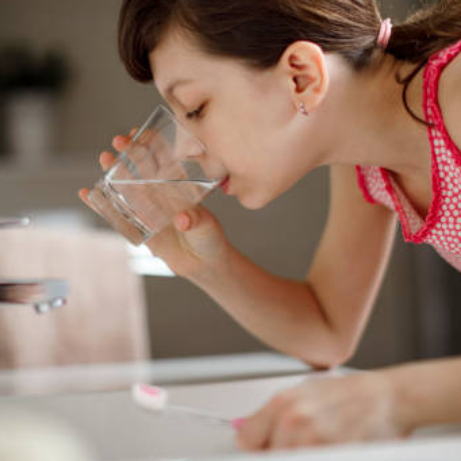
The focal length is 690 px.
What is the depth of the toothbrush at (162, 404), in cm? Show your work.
Edges: (130, 390), (237, 426)
Real size across the line of sight ≈ 10.0 cm
Size in the image = √((237 − 130)² + (426 − 390)²) = 113 px
Distance = focal length × real size / size in the image = 690 × 10.0 / 113 = 61.1 cm
